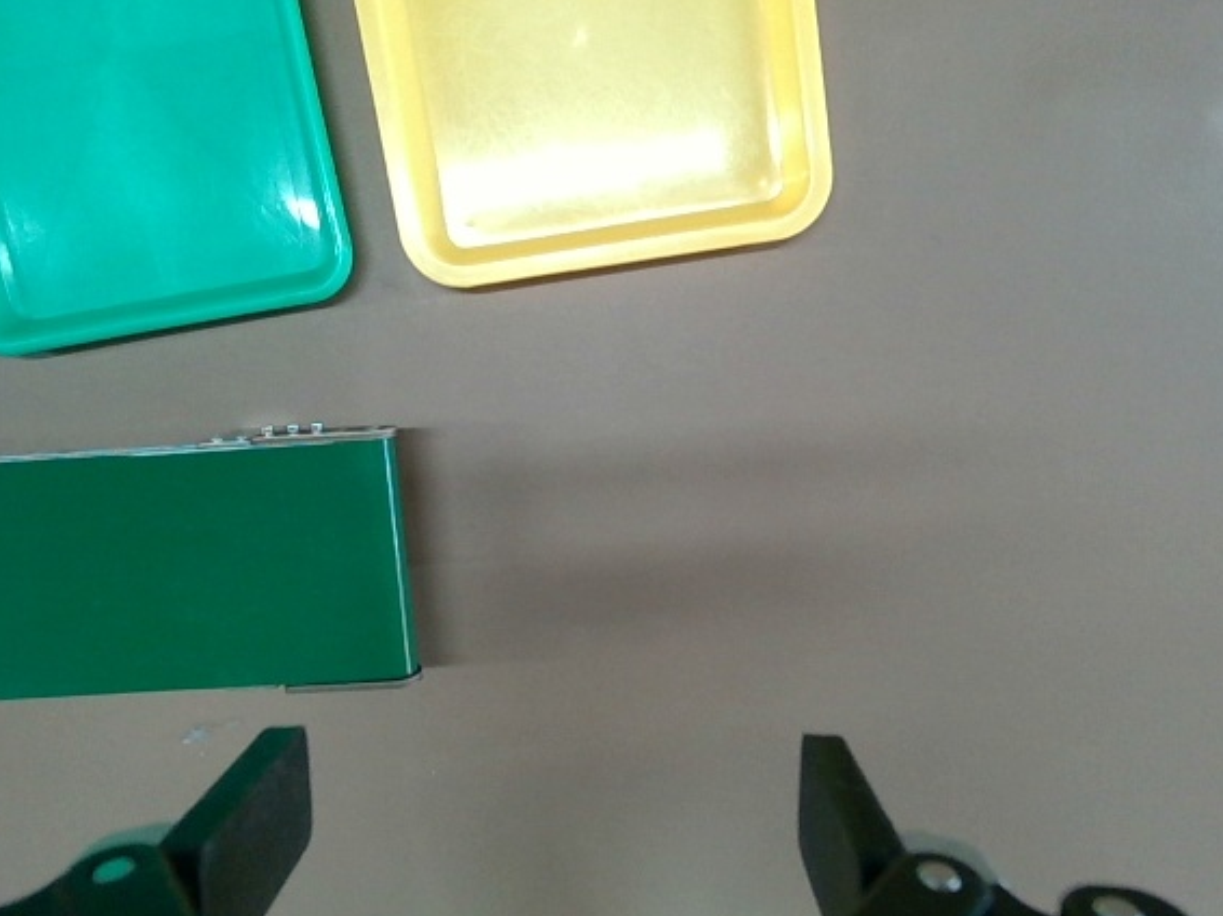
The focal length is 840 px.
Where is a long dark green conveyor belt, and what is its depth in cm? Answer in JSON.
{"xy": [135, 575], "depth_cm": 49.8}
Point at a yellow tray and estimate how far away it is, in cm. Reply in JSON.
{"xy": [588, 83], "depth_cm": 51.1}
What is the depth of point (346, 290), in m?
0.535
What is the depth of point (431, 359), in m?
0.543
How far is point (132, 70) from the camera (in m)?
0.511
